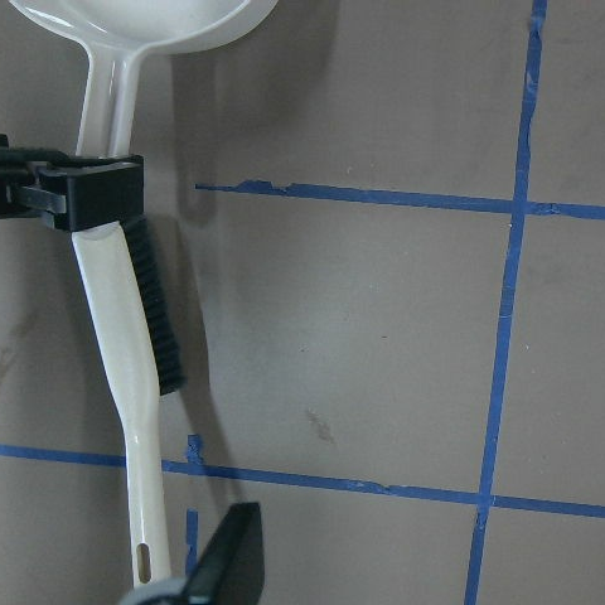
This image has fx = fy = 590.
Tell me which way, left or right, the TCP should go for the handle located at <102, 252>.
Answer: Left
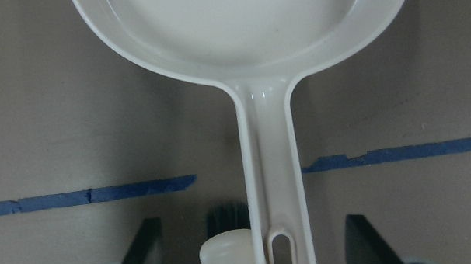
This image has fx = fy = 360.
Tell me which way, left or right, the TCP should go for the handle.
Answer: Right
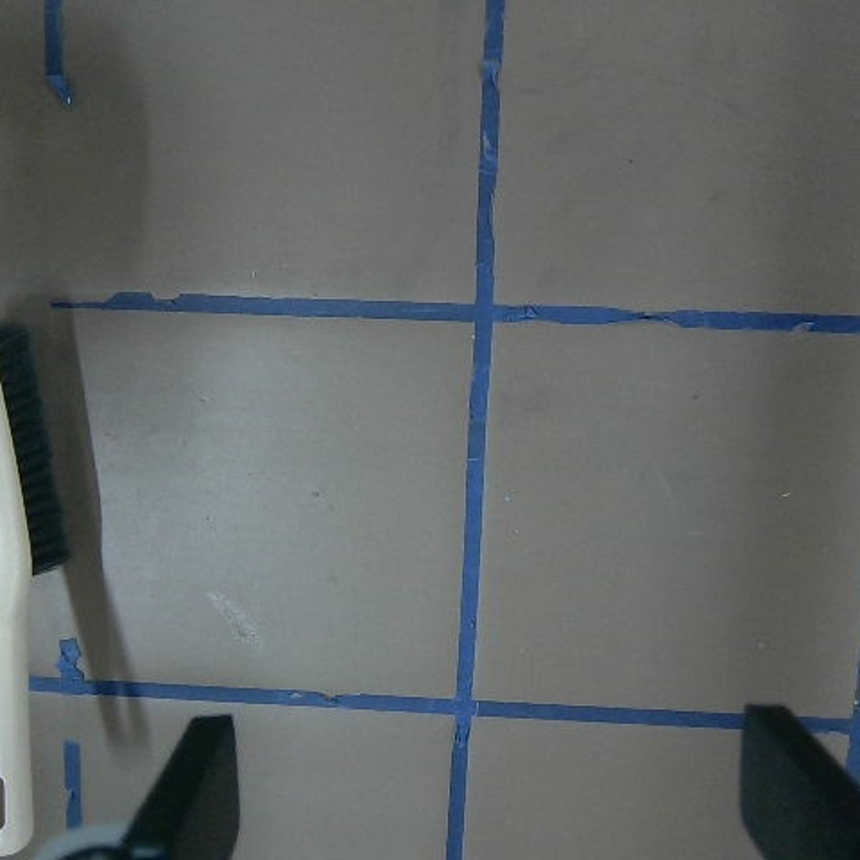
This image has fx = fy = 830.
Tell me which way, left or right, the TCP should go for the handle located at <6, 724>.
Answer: Left
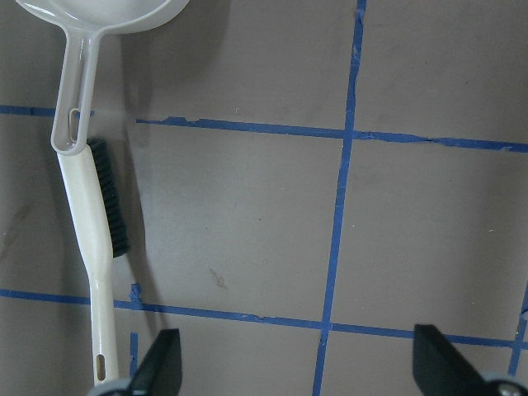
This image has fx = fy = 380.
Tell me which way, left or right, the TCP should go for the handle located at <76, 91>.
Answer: Left
